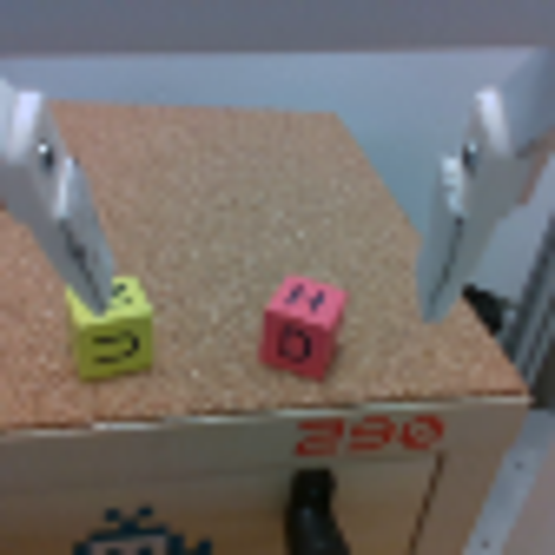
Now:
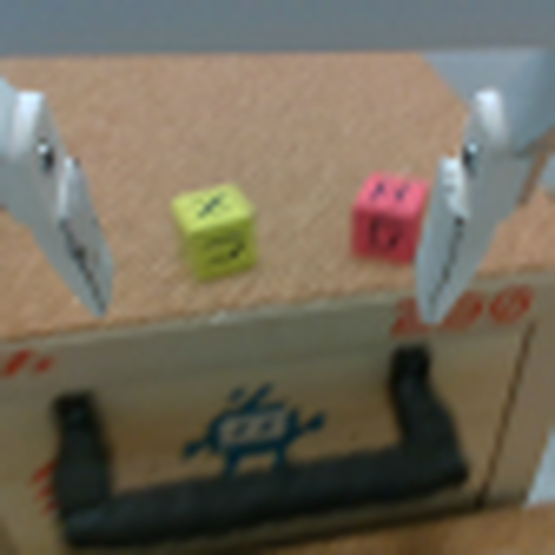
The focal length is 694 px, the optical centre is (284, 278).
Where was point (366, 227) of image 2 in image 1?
[277, 336]
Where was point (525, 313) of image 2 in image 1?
[438, 441]
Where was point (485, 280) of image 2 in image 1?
[398, 405]
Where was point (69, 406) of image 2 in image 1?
out of view
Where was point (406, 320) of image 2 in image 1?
[312, 441]
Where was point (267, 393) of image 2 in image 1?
[148, 514]
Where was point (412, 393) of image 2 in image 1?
[312, 524]
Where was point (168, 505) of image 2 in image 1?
out of view
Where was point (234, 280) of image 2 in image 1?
[125, 383]
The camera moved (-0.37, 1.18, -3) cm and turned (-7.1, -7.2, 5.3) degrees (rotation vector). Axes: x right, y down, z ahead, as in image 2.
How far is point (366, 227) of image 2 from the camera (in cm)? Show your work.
In image 1: (277, 336)
Lens distortion: small
Without the rotation = (277, 336) rotated by (7.1, 7.2, -5.3) degrees = (366, 246)
Parallax in y = 246 - 227 = 19 px
Pixels from centre = 246 - 278 = -32 px
Depth = (focal length * move down - pixels from centre * move ahead) / parallax = (694 * 1.18 - (-32) * (-3)) / 19 = (818.92 - 96) / 19 = 722.92 / 19 = 38.0 cm
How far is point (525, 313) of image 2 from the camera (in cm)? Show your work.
In image 1: (438, 441)
Lens distortion: small
Without the rotation = (438, 441) rotated by (7.1, 7.2, -5.3) degrees = (539, 338)
Parallax in y = 338 - 313 = 25 px
Pixels from centre = 338 - 278 = 60 px
Depth = (focal length * move down - pixels from centre * move ahead) / parallax = (694 * 1.18 - 60 * (-3)) / 25 = (818.92 - (-180)) / 25 = 998.92 / 25 = 40.0 cm
